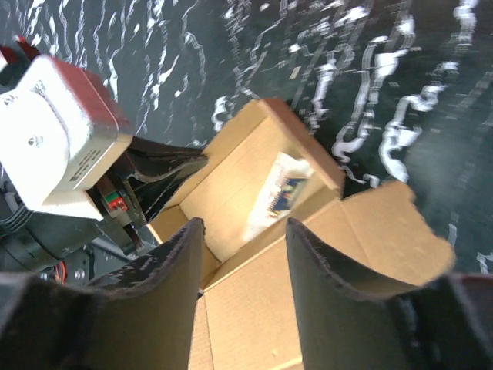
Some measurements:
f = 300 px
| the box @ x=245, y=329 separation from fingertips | 0.142 m |
